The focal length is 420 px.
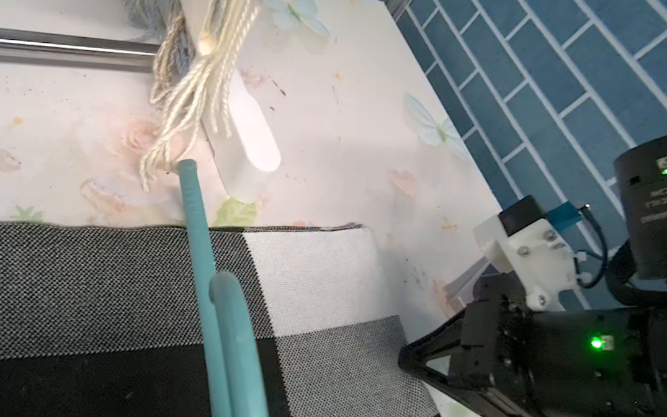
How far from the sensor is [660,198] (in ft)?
0.659

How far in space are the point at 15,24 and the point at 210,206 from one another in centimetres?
20.6

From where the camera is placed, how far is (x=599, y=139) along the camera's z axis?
0.542 metres

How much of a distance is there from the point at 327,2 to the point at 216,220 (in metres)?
0.417

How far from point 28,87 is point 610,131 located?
58.8 cm

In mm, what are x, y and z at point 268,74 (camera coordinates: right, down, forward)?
(-73, -133, 444)

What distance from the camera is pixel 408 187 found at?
0.482 m

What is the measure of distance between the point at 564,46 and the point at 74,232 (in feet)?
1.905

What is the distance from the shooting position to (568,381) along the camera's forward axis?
22.9 centimetres

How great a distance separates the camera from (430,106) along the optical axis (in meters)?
0.615

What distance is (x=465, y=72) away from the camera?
668mm

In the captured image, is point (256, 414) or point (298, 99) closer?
point (256, 414)

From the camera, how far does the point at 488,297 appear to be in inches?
10.52

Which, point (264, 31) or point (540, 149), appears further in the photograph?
point (540, 149)

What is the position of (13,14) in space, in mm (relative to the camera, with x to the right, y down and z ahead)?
(-256, -146, 296)

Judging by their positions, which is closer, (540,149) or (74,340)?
(74,340)

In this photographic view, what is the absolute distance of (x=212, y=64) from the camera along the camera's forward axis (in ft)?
0.884

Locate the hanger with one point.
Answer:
[245,365]
